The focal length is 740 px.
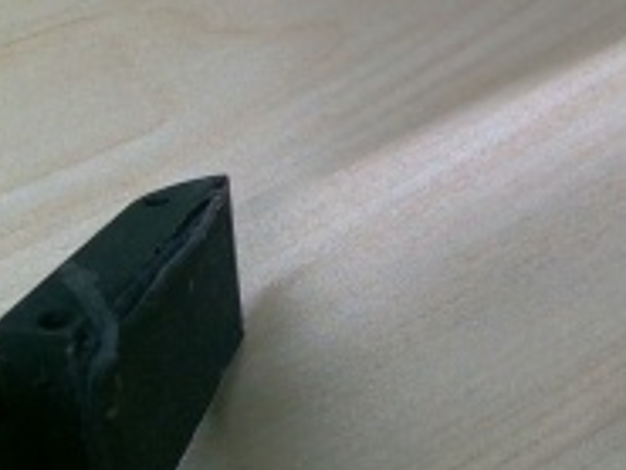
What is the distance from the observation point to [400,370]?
0.100 m

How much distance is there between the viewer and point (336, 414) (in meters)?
0.099

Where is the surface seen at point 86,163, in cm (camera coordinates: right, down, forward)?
(-3.4, -1.1, 12.3)

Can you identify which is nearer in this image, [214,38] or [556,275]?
[556,275]

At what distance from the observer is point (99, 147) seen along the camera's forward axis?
0.124 m

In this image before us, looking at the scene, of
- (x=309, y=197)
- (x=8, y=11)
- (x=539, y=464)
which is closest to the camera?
(x=539, y=464)

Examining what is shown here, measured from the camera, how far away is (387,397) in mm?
99

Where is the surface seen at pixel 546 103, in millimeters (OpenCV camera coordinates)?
(38, -21, 113)

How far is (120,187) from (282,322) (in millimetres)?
35

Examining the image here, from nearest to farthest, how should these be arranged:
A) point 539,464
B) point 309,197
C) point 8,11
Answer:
point 539,464 < point 309,197 < point 8,11

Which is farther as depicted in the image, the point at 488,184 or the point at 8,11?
the point at 8,11

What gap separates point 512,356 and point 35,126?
0.276ft

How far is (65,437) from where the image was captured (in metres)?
0.066

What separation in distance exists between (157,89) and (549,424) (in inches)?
3.21

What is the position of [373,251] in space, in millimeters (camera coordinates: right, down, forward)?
(9, 2, 108)

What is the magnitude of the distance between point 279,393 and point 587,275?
4.5cm

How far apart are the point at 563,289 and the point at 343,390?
0.033m

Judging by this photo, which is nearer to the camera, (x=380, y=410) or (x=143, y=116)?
(x=380, y=410)

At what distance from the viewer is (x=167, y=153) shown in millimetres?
121

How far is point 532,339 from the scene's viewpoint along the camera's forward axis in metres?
0.098

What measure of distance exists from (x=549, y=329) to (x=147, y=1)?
0.296 feet

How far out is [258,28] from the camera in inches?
5.09

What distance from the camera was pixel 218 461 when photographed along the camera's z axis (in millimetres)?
100
